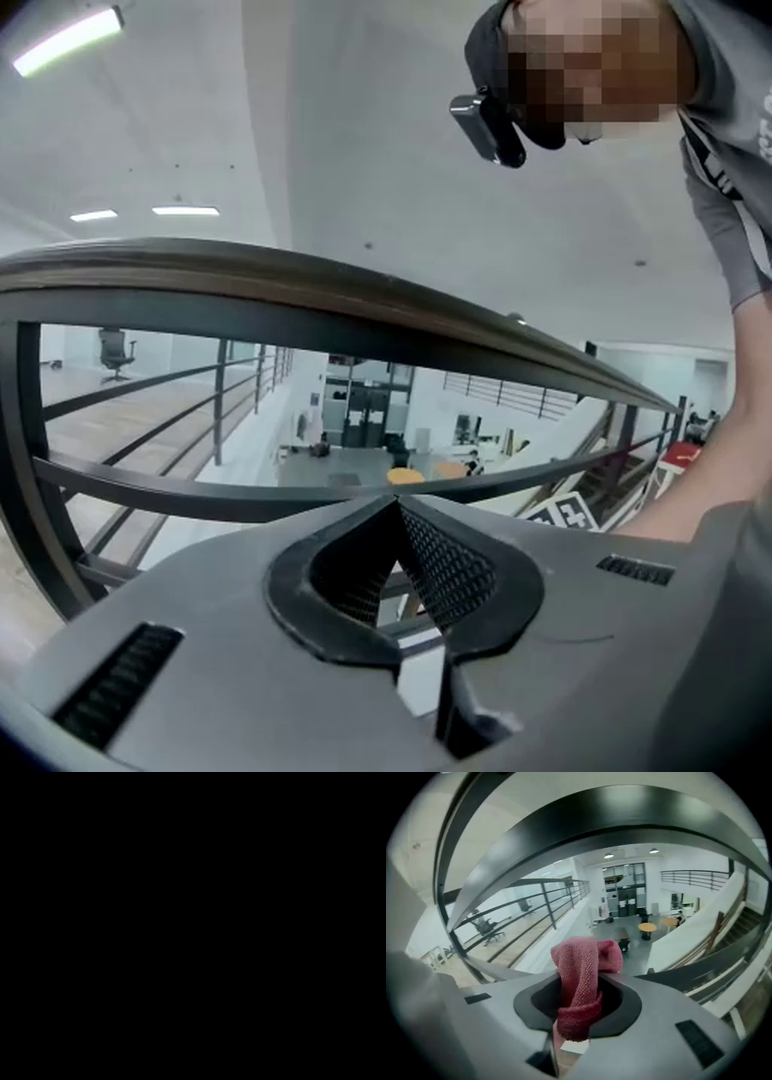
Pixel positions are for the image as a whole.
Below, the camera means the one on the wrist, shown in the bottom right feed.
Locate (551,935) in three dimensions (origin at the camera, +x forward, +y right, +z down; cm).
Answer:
(150.8, -45.5, 16.0)

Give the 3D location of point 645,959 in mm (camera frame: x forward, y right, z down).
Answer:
(3770, 3164, 1633)

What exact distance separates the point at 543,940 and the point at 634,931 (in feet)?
20.42

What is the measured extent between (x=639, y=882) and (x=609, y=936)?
5.36 m

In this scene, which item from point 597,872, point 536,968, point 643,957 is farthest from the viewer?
point 597,872

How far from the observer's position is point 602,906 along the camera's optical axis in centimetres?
765.9

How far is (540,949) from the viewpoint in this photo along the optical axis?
47.36 inches

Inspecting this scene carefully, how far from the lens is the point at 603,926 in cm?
747.5

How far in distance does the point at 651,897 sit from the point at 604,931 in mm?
5181

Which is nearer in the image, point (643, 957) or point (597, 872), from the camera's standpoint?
point (643, 957)

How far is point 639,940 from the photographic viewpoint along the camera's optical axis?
16.335ft

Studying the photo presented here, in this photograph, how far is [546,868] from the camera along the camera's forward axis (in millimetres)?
4370

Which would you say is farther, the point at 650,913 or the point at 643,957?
the point at 650,913

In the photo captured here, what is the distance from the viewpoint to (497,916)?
506.4 centimetres

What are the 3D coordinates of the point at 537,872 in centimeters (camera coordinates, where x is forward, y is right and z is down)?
(453.8, -231.4, -298.5)

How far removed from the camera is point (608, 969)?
0.16 m

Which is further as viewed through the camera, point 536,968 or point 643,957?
point 643,957

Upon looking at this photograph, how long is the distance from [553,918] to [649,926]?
17.511 ft

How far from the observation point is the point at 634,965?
3.68m

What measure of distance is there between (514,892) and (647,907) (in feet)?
34.35

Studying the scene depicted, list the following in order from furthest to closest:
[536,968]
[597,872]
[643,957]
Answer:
[597,872]
[643,957]
[536,968]

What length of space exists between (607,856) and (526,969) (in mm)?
6552

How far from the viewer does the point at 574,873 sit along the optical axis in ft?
13.78
